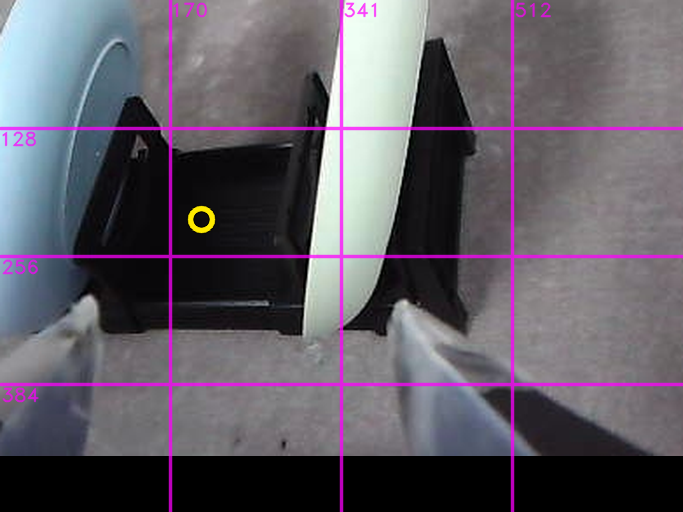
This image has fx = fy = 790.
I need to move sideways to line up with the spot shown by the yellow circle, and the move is 1.1 inches left.
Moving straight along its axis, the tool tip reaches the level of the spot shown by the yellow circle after 12.5 inches.
